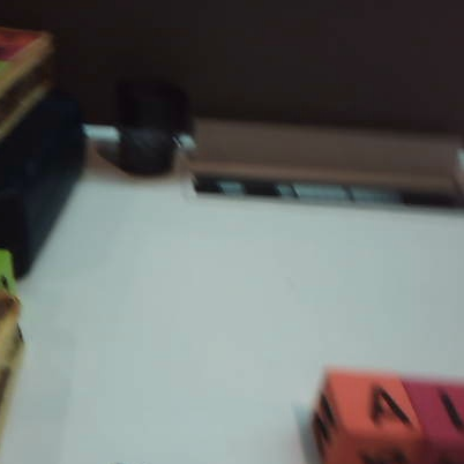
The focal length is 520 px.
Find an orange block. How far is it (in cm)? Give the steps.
Pixel: (367, 429)
Opposite edges: (313, 422), (420, 428)
Size in pixels = sqrt((420 - 313)^2 + (428 - 422)^2) = 107 px
Real size ≈ 7.2 cm
Depth = focal length * real size / size in pixels = 520 * 7.2 / 107 = 35.0 cm
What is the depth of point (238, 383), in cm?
41.2
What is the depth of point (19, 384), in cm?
39.2
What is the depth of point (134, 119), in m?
0.639
